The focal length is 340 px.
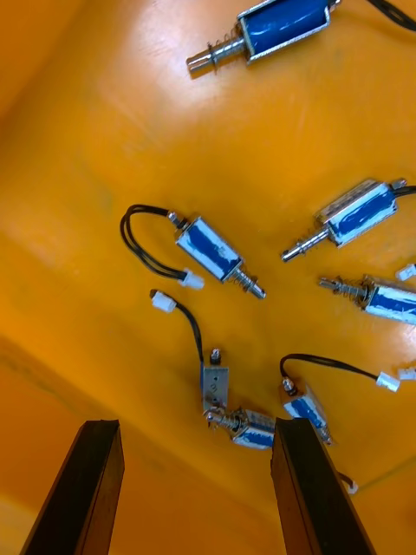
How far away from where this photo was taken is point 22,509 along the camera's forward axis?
141 mm

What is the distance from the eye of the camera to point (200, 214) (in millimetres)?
159

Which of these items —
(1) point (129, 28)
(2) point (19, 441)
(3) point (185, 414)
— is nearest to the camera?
(1) point (129, 28)

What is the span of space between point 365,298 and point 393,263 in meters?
0.024

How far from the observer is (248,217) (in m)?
0.159

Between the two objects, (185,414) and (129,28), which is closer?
(129,28)

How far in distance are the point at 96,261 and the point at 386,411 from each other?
190mm

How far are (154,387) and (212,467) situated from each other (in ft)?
0.249

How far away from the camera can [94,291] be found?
175 mm

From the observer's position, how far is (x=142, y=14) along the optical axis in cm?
12.9

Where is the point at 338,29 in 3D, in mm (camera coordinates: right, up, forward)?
(54, 94, 131)

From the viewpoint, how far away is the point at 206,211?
0.519ft

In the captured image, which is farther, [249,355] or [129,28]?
[249,355]

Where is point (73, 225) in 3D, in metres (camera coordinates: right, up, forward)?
(-0.060, 0.020, 0.162)

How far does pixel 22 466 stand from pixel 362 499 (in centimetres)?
21.6

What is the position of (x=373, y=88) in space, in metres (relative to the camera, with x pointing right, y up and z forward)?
(0.071, 0.075, 0.139)

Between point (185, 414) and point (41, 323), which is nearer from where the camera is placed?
point (41, 323)

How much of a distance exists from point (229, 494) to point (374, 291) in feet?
0.567

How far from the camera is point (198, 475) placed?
0.223 meters

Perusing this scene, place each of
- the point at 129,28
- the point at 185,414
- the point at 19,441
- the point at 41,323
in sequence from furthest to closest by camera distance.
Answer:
1. the point at 185,414
2. the point at 41,323
3. the point at 19,441
4. the point at 129,28

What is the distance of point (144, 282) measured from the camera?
0.172 meters

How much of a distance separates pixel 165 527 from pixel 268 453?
0.247 ft

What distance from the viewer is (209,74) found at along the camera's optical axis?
0.449 feet
